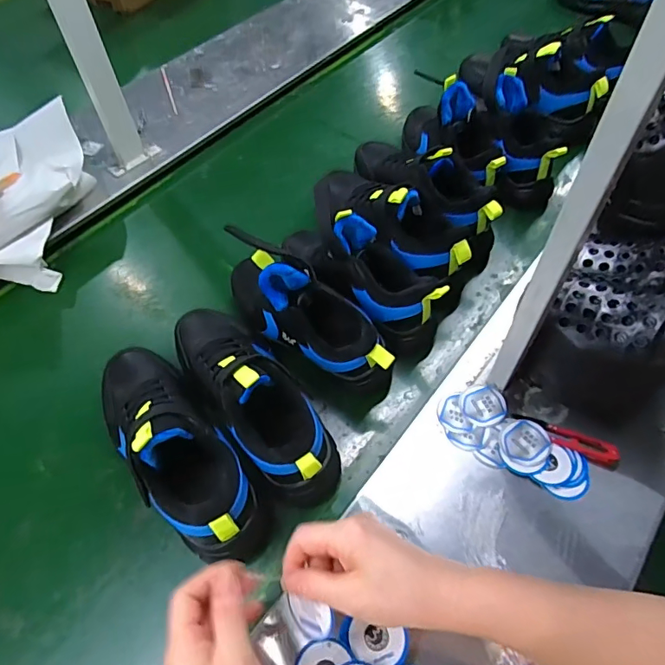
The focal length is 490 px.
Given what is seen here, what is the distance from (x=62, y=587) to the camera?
47.3 centimetres

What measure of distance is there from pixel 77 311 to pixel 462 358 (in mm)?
522

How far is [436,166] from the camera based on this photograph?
0.636 metres

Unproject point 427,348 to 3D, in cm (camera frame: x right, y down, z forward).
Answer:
(12.1, 2.0, 61.8)

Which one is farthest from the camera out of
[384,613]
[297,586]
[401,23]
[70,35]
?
[401,23]

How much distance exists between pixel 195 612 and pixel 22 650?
0.776 feet

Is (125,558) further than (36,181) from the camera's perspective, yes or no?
No

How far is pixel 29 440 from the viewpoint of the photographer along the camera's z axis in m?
0.575

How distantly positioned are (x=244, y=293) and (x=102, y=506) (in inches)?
11.34

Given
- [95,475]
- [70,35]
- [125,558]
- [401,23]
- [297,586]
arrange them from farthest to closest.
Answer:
[401,23]
[70,35]
[95,475]
[125,558]
[297,586]

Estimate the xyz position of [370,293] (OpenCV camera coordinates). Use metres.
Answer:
(0.044, -0.045, 0.566)

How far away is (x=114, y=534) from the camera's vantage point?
49.6cm

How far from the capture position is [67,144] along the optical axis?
73.0 centimetres

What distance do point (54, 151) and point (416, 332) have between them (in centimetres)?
59.4

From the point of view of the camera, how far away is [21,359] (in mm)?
637

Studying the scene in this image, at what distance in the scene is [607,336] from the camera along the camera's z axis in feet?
1.515

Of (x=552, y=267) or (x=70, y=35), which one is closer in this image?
(x=552, y=267)

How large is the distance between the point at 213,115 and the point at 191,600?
0.782m

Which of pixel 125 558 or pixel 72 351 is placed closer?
pixel 125 558

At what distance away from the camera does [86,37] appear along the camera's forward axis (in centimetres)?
64.7

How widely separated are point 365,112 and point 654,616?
2.740 ft

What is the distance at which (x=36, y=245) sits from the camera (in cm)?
66.0

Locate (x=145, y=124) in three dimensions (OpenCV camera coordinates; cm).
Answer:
(-33.0, -36.6, 85.5)
